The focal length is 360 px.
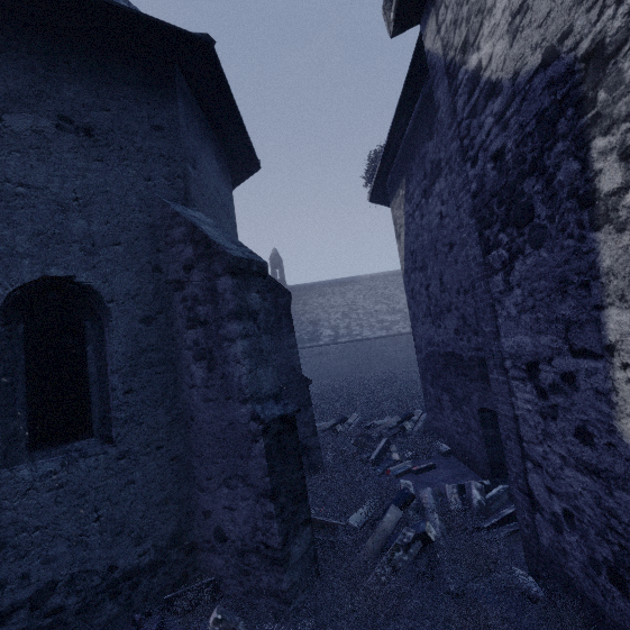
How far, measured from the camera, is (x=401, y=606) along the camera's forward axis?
12.3 feet

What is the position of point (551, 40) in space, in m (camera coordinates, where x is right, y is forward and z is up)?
(1.60, 2.45, 1.87)

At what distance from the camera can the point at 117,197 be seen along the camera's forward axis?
4358mm

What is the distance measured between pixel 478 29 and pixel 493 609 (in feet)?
17.7

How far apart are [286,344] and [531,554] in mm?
4944

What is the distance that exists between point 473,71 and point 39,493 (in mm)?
6004

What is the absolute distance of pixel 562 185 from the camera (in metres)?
2.60

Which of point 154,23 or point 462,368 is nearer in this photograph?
point 154,23

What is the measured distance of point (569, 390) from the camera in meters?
2.90

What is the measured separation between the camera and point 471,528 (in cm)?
523

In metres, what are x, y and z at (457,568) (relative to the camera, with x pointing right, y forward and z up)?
(1.57, 4.16, -2.81)

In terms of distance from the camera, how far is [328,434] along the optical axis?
10.3 m

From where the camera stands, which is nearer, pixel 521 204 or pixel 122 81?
pixel 521 204

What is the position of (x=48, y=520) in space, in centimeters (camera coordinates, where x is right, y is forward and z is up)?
(-267, 355, -205)

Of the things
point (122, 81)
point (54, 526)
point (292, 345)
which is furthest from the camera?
point (292, 345)

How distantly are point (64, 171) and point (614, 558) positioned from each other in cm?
626

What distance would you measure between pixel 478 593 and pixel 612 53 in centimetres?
453

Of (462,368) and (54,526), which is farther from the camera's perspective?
(462,368)

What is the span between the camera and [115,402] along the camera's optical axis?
4.04m

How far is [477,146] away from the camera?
3682 millimetres

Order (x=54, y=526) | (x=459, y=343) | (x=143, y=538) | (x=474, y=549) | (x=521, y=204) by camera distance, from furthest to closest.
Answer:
1. (x=459, y=343)
2. (x=474, y=549)
3. (x=143, y=538)
4. (x=54, y=526)
5. (x=521, y=204)

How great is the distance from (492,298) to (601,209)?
5.51 feet

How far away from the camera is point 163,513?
419cm
